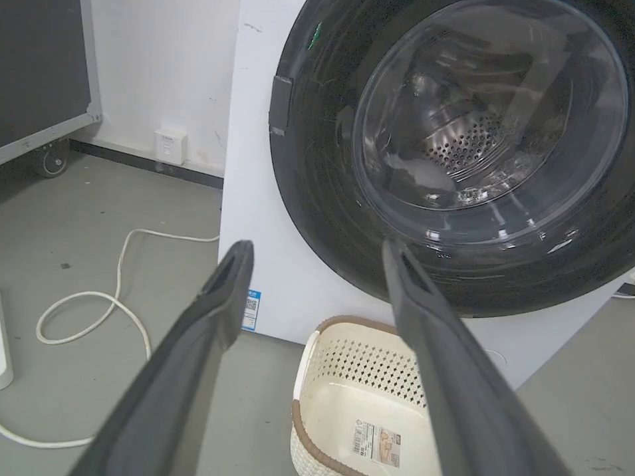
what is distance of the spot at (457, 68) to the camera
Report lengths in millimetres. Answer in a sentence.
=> It's about 372 millimetres away.
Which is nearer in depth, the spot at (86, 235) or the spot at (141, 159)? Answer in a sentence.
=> The spot at (86, 235) is the nearer one.
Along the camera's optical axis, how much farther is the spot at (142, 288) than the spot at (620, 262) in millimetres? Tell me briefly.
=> Around 332 millimetres deeper.
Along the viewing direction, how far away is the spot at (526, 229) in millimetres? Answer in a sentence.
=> It's about 432 millimetres away.
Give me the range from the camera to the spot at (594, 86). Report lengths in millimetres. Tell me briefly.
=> Close to 344 millimetres.
